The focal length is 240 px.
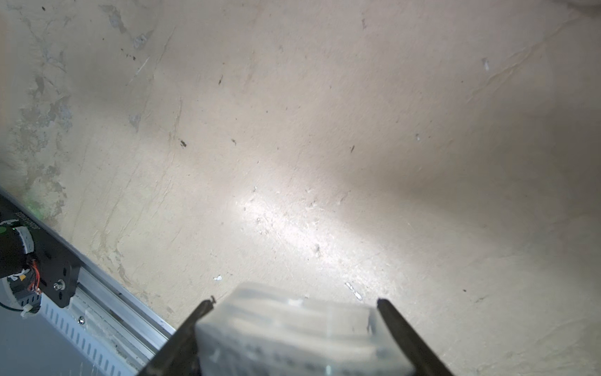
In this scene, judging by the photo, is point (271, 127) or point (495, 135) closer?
point (495, 135)

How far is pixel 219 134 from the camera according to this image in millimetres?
205

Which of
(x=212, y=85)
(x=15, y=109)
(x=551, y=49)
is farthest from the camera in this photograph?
(x=15, y=109)

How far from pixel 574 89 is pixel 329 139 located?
13.9cm

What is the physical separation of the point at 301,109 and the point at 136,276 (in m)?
0.250

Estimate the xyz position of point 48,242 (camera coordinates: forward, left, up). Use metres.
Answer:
(0.296, 0.322, -0.065)

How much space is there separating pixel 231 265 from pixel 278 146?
0.113 meters

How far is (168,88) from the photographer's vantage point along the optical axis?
0.706 ft

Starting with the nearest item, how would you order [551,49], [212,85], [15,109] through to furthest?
1. [551,49]
2. [212,85]
3. [15,109]

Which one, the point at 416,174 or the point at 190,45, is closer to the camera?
the point at 416,174

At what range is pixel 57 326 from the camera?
0.318 m

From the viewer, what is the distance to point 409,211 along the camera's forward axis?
6.67 inches

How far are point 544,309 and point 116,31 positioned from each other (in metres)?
0.406

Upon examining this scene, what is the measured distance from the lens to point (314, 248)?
19.3cm

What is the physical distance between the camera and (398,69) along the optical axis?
0.522ft

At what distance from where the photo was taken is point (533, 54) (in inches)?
5.42

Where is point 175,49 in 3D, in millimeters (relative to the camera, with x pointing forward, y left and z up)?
(208, 112, 116)

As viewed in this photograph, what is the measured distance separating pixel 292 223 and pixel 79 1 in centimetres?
30.7

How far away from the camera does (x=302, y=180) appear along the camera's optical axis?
188 millimetres

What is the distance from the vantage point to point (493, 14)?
140 mm

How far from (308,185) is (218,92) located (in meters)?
0.107

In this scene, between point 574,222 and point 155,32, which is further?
point 155,32

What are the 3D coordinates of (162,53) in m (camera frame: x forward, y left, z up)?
(0.213, 0.127, 0.115)
